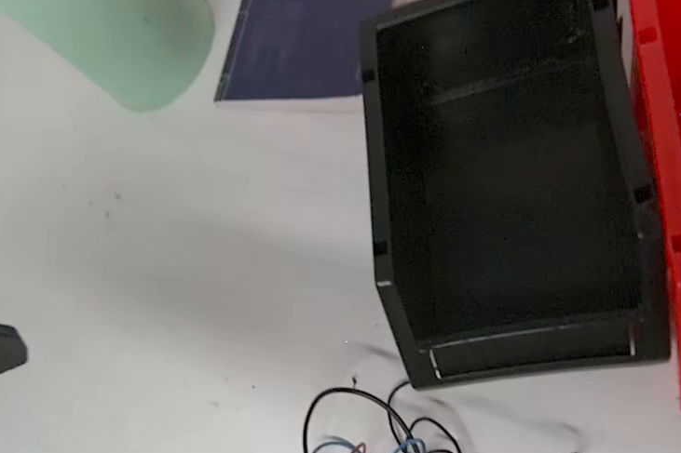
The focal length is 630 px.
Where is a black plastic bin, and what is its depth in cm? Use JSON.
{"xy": [518, 232], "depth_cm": 34.8}
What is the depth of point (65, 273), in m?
0.48
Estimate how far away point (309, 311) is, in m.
0.39
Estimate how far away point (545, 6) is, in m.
0.33
